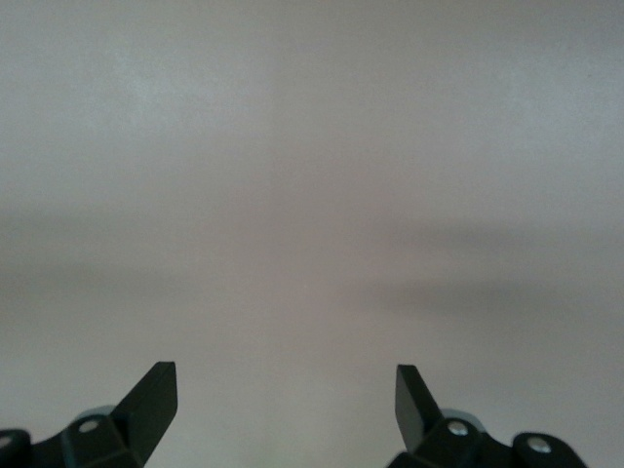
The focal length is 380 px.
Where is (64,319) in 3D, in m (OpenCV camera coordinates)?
(-0.369, 0.124, 0.552)

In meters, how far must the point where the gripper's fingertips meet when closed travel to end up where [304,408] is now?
0.457

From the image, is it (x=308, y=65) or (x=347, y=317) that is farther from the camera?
(x=347, y=317)

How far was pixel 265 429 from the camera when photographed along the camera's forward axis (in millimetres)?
583

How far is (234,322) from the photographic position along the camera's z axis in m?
0.545

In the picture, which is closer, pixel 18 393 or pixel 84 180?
pixel 84 180

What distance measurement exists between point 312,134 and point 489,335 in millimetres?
376

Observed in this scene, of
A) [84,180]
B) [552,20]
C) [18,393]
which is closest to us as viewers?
[552,20]

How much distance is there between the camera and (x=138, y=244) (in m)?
0.523

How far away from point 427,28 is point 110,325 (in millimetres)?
588

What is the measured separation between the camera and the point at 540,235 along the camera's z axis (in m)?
0.502

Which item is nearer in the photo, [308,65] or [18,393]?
[308,65]

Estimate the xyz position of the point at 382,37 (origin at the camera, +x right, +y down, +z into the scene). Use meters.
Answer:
(0.082, -0.240, 0.453)

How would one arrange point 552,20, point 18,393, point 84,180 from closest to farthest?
point 552,20
point 84,180
point 18,393

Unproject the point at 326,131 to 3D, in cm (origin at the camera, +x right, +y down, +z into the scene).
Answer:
(1.5, -13.3, 48.1)

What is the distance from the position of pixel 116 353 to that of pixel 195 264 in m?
0.192

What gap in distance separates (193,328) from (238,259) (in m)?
0.126

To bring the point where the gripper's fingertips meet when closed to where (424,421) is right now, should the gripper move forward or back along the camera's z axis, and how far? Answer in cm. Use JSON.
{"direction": "back", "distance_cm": 5.1}

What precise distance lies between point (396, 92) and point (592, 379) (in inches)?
19.58

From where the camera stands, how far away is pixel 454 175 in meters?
0.489

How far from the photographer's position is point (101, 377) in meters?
0.573

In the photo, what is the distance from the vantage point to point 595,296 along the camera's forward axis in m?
0.519

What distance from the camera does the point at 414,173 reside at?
489 mm

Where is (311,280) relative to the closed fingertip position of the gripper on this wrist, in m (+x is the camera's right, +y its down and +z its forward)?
(0.007, 0.003, 0.363)

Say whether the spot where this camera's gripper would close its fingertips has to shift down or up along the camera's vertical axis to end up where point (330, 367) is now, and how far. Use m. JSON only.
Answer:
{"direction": "down", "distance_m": 0.134}

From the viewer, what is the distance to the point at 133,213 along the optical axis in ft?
1.683

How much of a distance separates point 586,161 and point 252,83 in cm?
43.7
